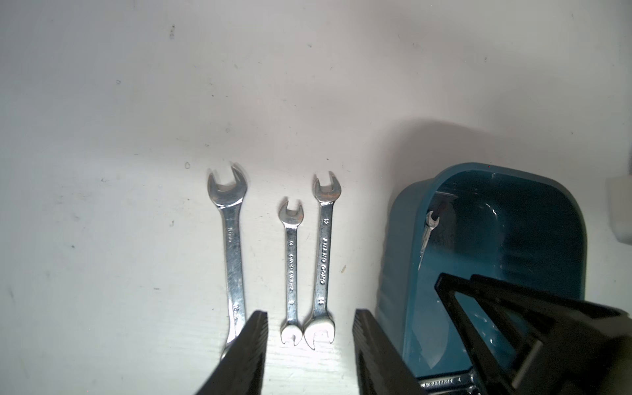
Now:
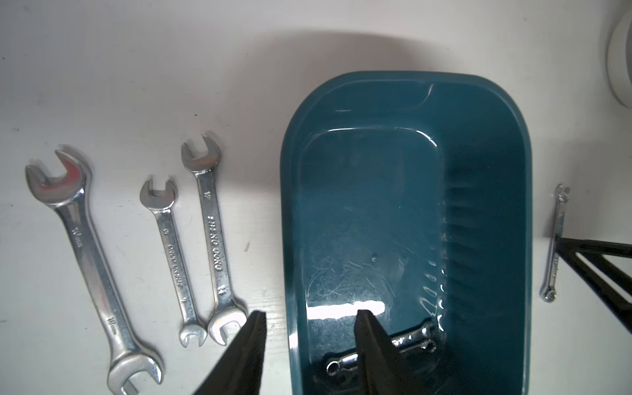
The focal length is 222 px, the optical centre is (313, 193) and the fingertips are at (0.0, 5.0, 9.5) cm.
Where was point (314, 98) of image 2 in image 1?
[445, 174]
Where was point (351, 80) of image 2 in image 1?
[470, 168]
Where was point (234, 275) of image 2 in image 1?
[329, 290]
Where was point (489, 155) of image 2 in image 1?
[550, 238]
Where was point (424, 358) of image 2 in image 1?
out of view
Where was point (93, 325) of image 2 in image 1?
[218, 308]
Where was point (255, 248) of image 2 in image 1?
[349, 271]
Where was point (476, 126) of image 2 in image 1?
[541, 214]
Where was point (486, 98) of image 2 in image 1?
[559, 198]
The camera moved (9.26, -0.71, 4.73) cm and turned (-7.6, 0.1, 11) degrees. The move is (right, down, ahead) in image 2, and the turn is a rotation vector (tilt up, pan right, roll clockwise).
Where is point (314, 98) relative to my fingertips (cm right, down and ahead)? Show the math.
In image 1: (445, 174)
Lens distortion: small
Without the rotation = (445, 174) rotated by (7.6, -0.1, -11) degrees = (439, 118)
Parallax in x = 439 - 314 = 125 px
Pixels from centre = 439 - 313 = 126 px
Depth = (focal length · move right - pixels from centre · move ahead) / parallax = (222 · 9.26 - 126 · 4.73) / 125 = (2055.72 - 595.98) / 125 = 1459.74 / 125 = 11.7 cm
Right of the camera ≈ 0.1 cm
Down from the camera ≈ -4.7 cm
From the fingertips = (right, down, depth) - fingertips = (0.1, -4.7, 11.7) - (0.0, 5.0, 9.5) = (0.1, -9.7, 2.2) cm
Between the fingers? no
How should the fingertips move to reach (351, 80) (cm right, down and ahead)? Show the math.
In image 1: (470, 168)
Lens distortion: small
Without the rotation = (470, 168) rotated by (7.6, -0.1, -11) degrees = (464, 107)
Parallax in x = 464 - 351 = 113 px
Pixels from centre = 464 - 313 = 151 px
Depth = (focal length · move right - pixels from centre · move ahead) / parallax = (222 · 9.26 - 151 · 4.73) / 113 = (2055.72 - 714.23) / 113 = 1341.49 / 113 = 11.9 cm
Right of the camera ≈ 2.1 cm
Down from the camera ≈ -5.7 cm
From the fingertips = (right, down, depth) - fingertips = (2.1, -5.7, 11.9) - (0.0, 5.0, 9.5) = (2.1, -10.7, 2.4) cm
Between the fingers? no
